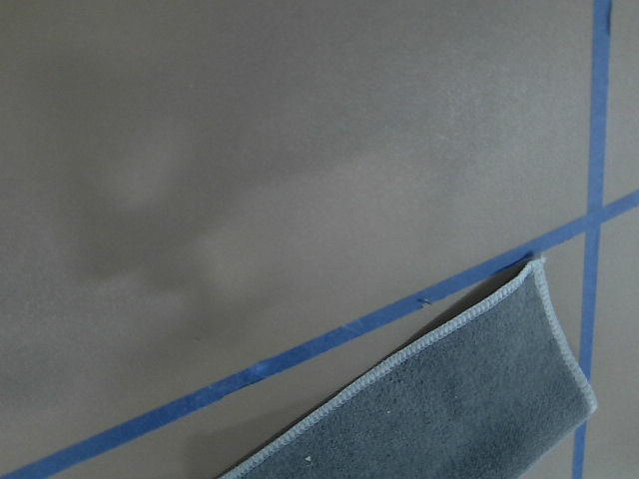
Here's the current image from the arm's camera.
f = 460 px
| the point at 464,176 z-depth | 0.199 metres |
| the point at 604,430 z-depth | 0.332 metres |
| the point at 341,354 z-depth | 0.212 metres |
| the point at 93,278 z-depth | 0.160 metres |
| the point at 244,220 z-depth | 0.172 metres |
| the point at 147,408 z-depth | 0.188 metres |
